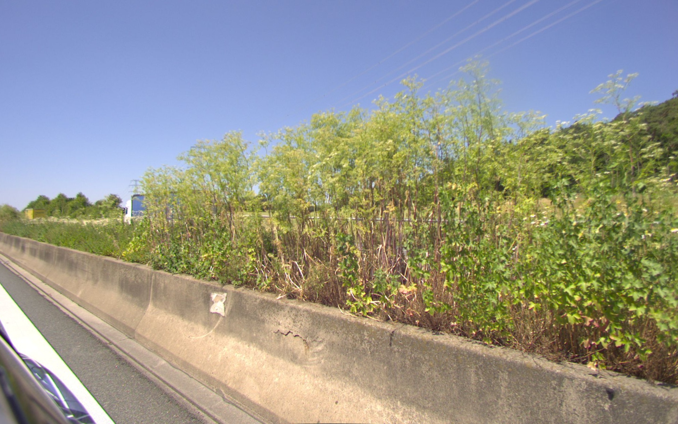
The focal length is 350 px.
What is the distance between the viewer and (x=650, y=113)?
224 centimetres

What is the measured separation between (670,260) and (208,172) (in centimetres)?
422

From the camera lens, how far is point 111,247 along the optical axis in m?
6.29

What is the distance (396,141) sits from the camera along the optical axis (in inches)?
108

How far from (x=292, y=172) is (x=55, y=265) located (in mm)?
8180

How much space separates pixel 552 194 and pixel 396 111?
1274mm

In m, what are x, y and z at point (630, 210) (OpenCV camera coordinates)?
(1.30, 0.00, 1.55)

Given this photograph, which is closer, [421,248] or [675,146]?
[675,146]

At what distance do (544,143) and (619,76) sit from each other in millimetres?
620

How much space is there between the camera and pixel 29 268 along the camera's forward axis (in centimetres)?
1000

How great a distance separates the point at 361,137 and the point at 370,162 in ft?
1.68

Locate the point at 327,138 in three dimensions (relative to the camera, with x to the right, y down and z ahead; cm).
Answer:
(-7, -73, 363)

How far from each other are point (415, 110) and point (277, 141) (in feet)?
5.27

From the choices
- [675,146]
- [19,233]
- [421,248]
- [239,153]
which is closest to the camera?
[675,146]

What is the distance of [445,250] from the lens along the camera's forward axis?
309 cm

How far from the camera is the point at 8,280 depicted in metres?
8.73

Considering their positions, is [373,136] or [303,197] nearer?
[373,136]

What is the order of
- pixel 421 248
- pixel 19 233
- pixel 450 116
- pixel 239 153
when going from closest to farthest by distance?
1. pixel 450 116
2. pixel 421 248
3. pixel 239 153
4. pixel 19 233

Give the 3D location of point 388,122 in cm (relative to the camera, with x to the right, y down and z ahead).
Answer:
(46, -73, 297)

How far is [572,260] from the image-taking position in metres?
2.49

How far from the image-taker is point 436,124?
294 centimetres

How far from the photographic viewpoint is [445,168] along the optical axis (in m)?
2.95

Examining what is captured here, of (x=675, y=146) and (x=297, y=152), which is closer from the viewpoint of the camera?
(x=675, y=146)
